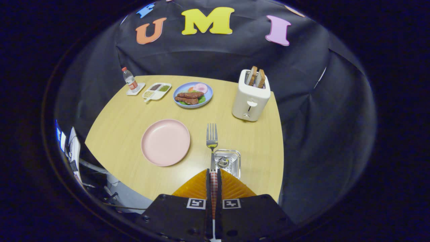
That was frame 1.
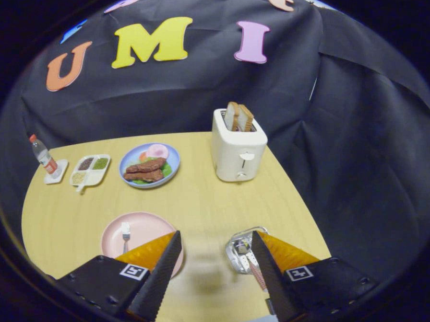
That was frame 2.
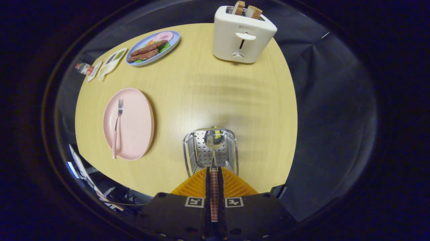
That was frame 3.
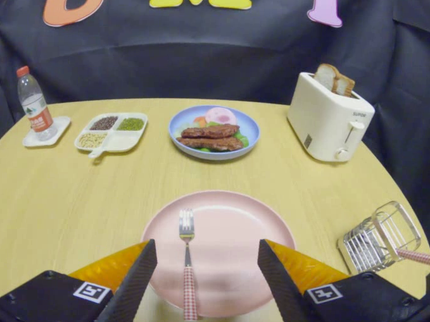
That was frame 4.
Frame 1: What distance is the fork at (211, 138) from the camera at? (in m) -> 0.199 m
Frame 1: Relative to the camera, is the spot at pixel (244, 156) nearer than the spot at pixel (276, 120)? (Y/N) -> Y
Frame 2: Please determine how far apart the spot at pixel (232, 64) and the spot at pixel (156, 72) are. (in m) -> 0.332 m
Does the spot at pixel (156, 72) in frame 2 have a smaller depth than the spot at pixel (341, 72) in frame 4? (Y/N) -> Y
